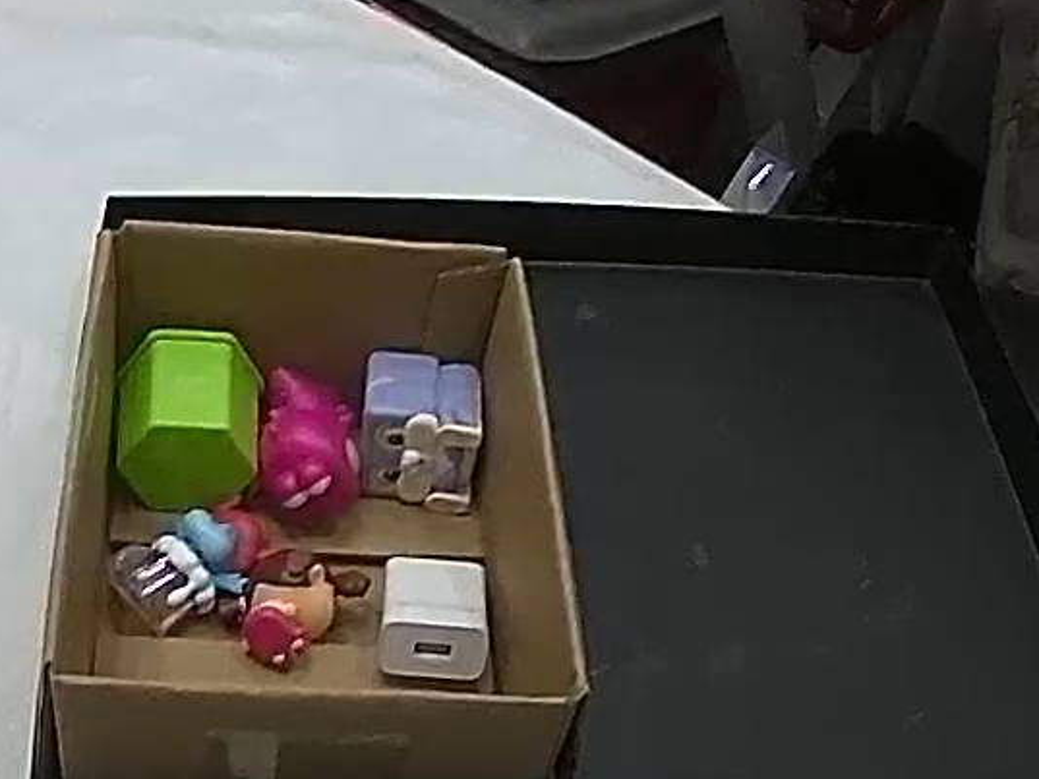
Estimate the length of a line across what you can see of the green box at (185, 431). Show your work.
Real span ~ 6.5 cm
Opposite edges: (182, 509), (191, 332)
Span in the image = sqrt((191 - 182)**2 + (509 - 332)**2) = 177 px
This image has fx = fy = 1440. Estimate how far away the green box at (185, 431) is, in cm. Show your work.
Depth = focal length * real span / span in the image = 1440 * 6.5 / 177 = 52.9 cm
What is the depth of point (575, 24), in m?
0.87
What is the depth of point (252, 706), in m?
0.38
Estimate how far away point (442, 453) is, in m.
0.53
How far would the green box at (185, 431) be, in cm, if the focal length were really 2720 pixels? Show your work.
Depth = focal length * real span / span in the image = 2720 * 6.5 / 177 = 99.9 cm
